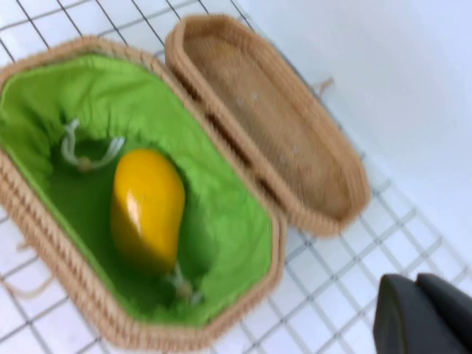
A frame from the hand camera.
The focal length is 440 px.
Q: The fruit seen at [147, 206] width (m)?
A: 0.061
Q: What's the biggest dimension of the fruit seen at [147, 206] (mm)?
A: 105
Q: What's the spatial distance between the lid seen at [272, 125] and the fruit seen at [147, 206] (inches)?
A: 9.3
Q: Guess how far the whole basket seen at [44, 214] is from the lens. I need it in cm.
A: 31.4
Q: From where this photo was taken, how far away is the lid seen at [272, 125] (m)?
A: 0.551
